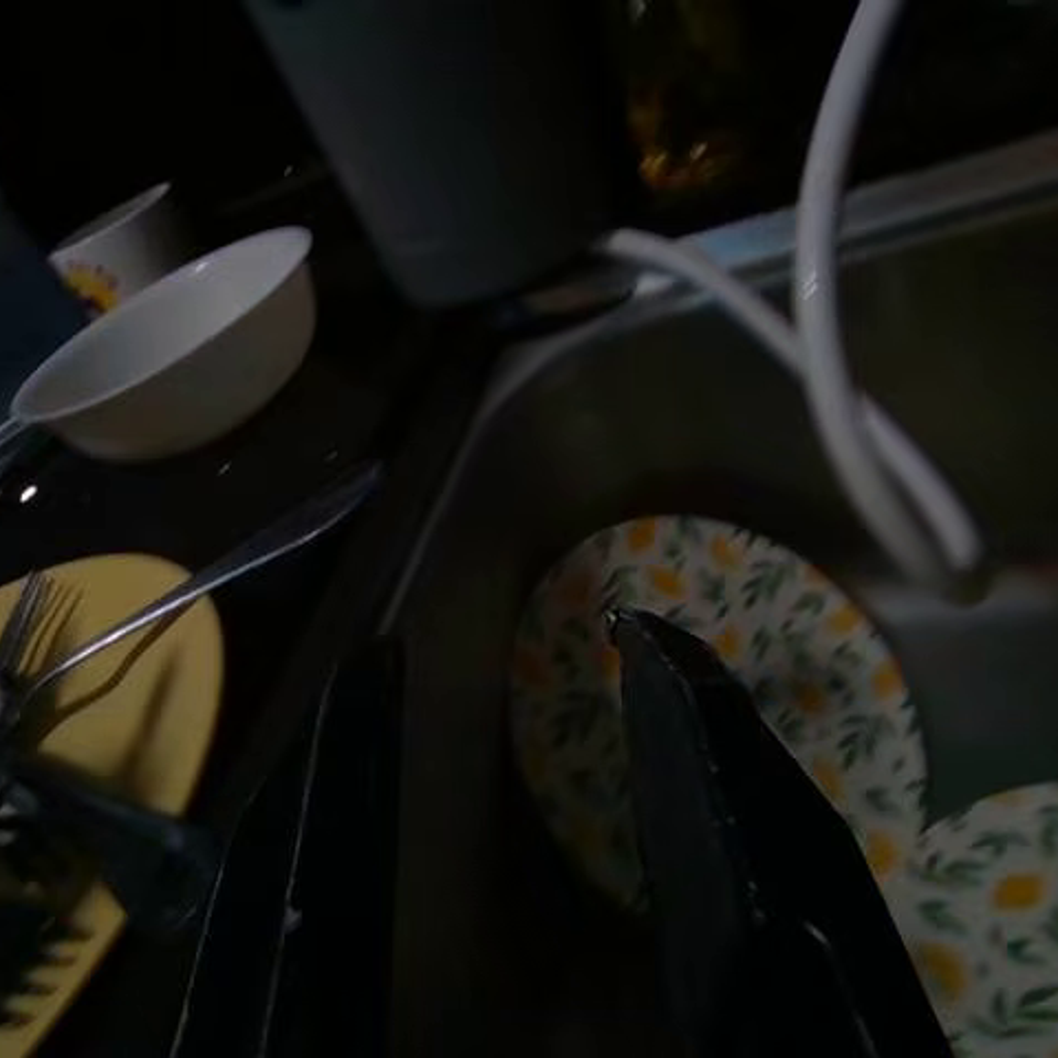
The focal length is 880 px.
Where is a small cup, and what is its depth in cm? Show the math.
Position in the image: (131, 243)
Opposite edges: (69, 284), (177, 217)
Apparent span = sqrt((177 - 69)^2 + (284 - 217)^2) = 127 px
True span ≈ 7.4 cm
Distance = focal length * true span / apparent span = 880 * 7.4 / 127 = 51.3 cm
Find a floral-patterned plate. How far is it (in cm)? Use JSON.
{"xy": [823, 677], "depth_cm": 38.3}
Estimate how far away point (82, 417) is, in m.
0.36
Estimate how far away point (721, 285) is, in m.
0.35
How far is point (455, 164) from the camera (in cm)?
35.8
